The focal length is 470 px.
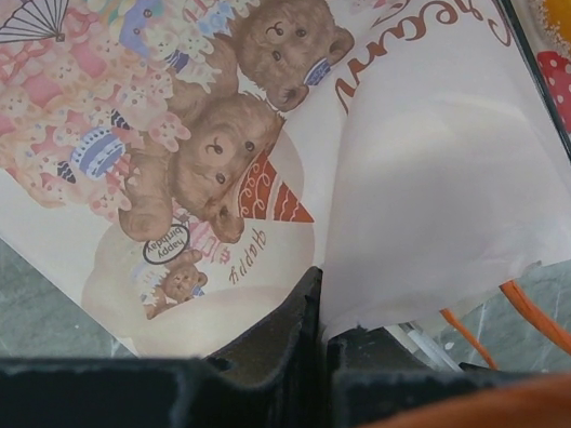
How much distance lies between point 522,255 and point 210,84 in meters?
0.225

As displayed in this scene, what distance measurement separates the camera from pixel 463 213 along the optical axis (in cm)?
13.9

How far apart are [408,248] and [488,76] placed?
0.067 meters

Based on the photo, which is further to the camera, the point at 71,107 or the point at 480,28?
the point at 71,107

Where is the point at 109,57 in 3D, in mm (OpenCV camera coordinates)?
(-106, -96, 303)

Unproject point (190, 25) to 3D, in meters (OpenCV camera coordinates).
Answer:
(-0.058, -0.118, 0.303)

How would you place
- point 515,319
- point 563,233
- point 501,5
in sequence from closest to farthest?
point 563,233
point 501,5
point 515,319

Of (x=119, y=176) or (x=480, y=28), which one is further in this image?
(x=119, y=176)

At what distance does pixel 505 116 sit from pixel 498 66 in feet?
0.063

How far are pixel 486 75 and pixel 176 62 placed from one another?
20.8 cm

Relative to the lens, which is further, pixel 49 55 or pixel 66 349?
pixel 66 349

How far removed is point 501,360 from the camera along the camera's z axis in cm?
38.9

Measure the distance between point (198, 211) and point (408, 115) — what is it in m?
0.164

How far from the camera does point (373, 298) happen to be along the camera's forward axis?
129 millimetres

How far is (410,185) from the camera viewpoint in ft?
0.467

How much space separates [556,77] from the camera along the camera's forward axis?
349mm

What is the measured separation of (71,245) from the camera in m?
0.308

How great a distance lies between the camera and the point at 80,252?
307 mm

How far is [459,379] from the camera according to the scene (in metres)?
0.032

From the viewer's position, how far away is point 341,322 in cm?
9.8

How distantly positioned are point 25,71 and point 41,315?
15.5 cm

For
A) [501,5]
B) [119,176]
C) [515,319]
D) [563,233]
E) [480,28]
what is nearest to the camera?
[563,233]

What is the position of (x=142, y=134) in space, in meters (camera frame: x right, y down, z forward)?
(-0.086, -0.049, 0.301)
